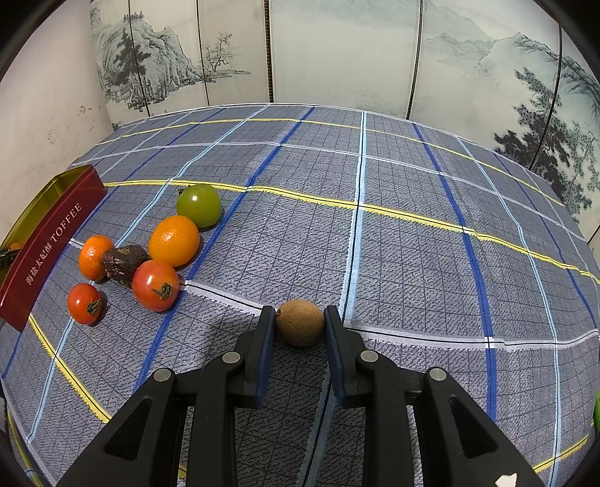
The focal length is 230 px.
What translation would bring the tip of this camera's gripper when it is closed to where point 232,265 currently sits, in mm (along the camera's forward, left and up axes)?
(22, 45, 29)

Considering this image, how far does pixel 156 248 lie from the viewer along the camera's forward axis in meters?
0.13

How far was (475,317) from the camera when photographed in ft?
0.39

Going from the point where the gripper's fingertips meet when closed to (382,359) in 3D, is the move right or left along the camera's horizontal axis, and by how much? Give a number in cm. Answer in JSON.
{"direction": "right", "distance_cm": 3.0}

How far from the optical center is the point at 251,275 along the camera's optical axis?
0.15m

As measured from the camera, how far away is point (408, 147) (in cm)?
28.4

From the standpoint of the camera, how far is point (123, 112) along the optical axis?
1.03m

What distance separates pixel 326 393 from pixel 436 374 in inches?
2.33

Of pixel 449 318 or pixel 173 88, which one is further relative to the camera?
pixel 173 88

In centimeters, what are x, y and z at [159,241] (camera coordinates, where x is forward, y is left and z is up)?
(13.3, 9.1, 0.9)

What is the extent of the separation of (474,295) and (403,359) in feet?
0.26

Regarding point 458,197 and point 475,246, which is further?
point 458,197

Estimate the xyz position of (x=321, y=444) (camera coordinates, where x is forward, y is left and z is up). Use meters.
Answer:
(0.083, -0.011, -0.092)

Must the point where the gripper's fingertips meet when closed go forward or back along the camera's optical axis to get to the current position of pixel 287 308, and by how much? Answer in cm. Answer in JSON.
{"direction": "back", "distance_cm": 1.9}

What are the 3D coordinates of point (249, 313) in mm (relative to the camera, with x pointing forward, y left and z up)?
(130, 28, -35)

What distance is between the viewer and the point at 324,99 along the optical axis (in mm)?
673

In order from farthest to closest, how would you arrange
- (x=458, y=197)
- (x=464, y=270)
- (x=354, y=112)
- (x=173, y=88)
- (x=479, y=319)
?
(x=173, y=88), (x=354, y=112), (x=458, y=197), (x=464, y=270), (x=479, y=319)

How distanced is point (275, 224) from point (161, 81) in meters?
1.40

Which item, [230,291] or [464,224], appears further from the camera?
[464,224]

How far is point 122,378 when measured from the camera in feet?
0.31

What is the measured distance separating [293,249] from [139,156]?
1.131 ft

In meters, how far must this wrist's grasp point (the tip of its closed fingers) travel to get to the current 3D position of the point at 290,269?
0.03

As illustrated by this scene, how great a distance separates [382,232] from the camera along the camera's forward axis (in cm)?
17.1

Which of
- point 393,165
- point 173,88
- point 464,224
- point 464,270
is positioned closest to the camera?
point 464,270

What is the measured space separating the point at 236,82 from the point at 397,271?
101.5 cm

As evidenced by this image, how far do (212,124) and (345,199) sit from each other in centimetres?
32.4

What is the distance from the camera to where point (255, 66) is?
0.65 metres
